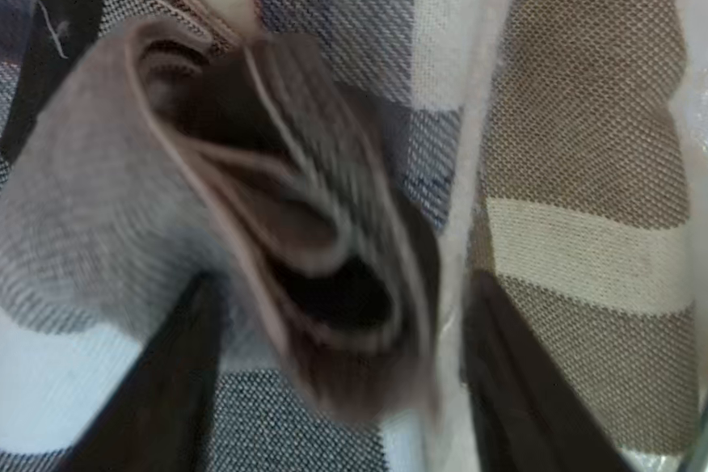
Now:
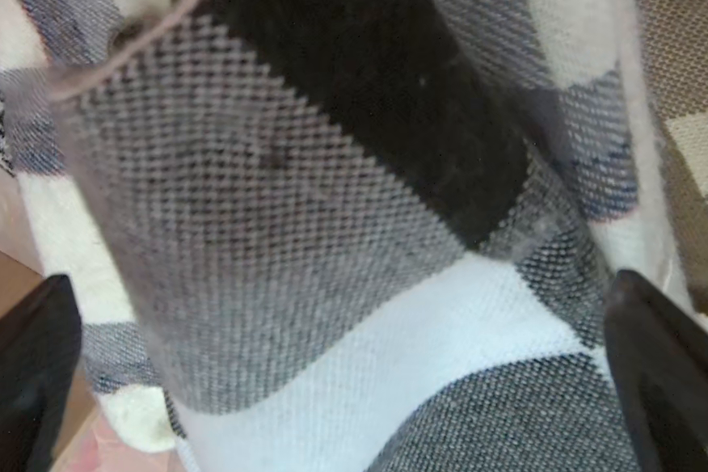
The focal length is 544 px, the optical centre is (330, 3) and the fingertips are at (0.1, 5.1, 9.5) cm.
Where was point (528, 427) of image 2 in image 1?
[289, 408]
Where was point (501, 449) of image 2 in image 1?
[257, 428]
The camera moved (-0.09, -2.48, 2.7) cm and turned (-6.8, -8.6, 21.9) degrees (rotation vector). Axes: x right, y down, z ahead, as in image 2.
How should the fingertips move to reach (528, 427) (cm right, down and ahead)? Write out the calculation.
Match in image 1: (289, 408)
Lens distortion: small
With the camera's turn undone = (289, 408) rotated by (6.8, 8.6, -21.9) degrees = (503, 296)
Parallax in y = 296 − 427 = -131 px
Pixels from centre = 296 − 3 = 293 px
Depth = (focal length × move down − pixels from centre × move ahead) ÷ parallax = (544 × (-2.48) − 293 × 2.7) ÷ (-131) = (-1349.12 − 791.1) ÷ (-131) = -2140.22 ÷ (-131) = 16.3 cm
Right of the camera ≈ 6.0 cm
Down from the camera ≈ 11.9 cm
From the fingertips = (right, down, depth) − fingertips = (6.0, 11.9, 16.3) − (0.1, 5.1, 9.5) = (5.9, 6.8, 6.8) cm
Between the fingers? no
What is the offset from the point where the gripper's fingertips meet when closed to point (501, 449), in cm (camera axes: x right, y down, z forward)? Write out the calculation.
Match in image 1: (257, 428)
Lens distortion: small
With the camera's turn undone = (257, 428) rotated by (6.8, 8.6, -21.9) degrees = (480, 320)
Parallax in y = 320 − 449 = -129 px
Pixels from centre = 320 − 3 = 317 px
Depth = (focal length × move down − pixels from centre × move ahead) ÷ parallax = (544 × (-2.48) − 317 × 2.7) ÷ (-129) = (-1349.12 − 855.9) ÷ (-129) = -2205.02 ÷ (-129) = 17.1 cm
Right of the camera ≈ 5.4 cm
Down from the camera ≈ 13.1 cm
From the fingertips = (right, down, depth) − fingertips = (5.4, 13.1, 17.1) − (0.1, 5.1, 9.5) = (5.3, 8.0, 7.6) cm
Between the fingers? no
